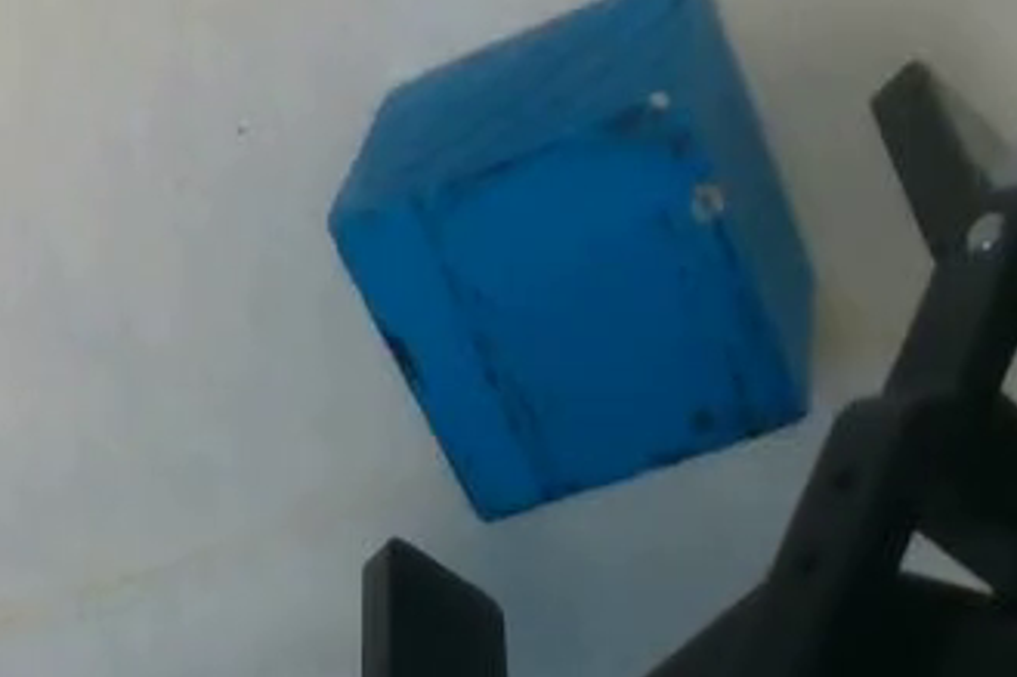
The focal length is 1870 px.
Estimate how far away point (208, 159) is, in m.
0.292
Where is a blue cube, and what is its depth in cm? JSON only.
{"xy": [576, 285], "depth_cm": 23.9}
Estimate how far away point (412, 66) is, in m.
0.277
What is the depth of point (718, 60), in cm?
25.4
